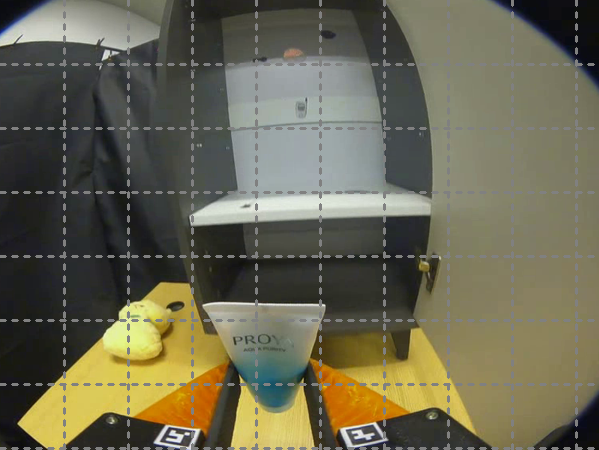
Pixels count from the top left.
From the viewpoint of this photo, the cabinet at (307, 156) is 56.8 cm away.
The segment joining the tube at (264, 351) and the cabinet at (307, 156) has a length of 52.6 cm.
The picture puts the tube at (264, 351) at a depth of 10.0 cm.
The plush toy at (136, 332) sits 37.7 cm from the camera.
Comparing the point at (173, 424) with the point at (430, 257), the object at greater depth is the point at (430, 257).
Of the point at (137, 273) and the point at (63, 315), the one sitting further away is the point at (137, 273).
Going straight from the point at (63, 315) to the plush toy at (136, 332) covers 57.1 cm.
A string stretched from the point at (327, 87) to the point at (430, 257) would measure 46.5 cm.
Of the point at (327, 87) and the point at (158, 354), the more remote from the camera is the point at (327, 87).
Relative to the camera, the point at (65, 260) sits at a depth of 64.8 cm.
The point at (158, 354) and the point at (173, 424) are 44.5 cm apart.
